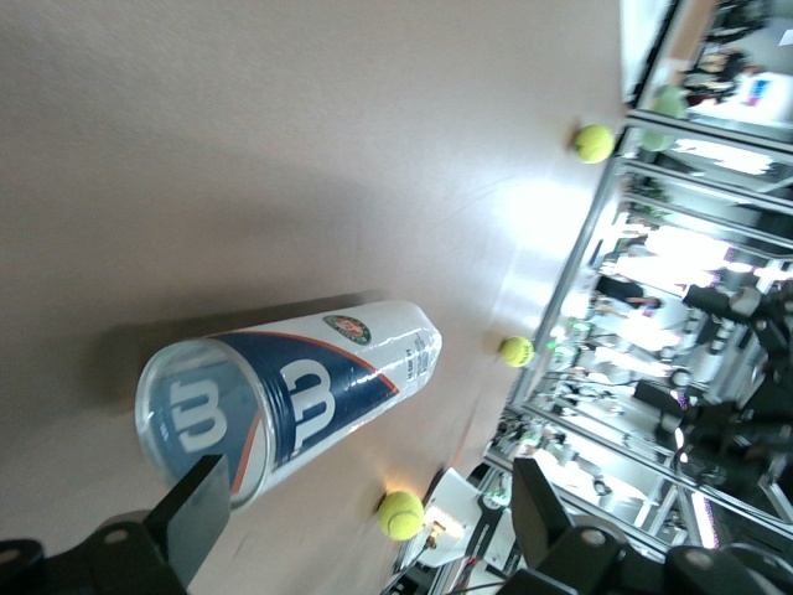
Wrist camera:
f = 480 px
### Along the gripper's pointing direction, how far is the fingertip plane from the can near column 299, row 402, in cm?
4.4

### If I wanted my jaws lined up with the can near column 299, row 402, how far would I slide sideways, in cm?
left: 3.3

